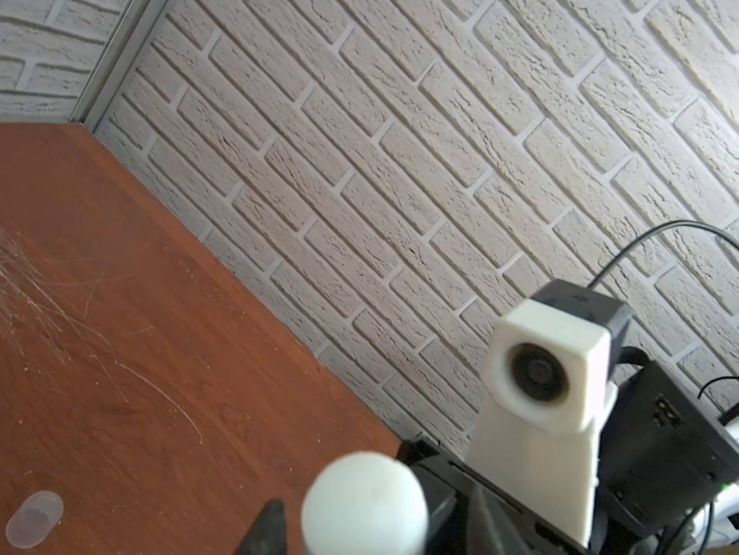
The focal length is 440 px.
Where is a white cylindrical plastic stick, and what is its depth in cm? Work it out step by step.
Position in the image: (363, 510)
Edges: (304, 544), (423, 544)
Size in pixels = 423 − 304 = 119 px
Actual size ≈ 1.9 cm
Depth = focal length × actual size / size in pixels = 440 × 1.9 / 119 = 7.0 cm
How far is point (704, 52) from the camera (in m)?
0.528
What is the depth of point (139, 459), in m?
0.395
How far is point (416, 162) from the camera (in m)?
0.632
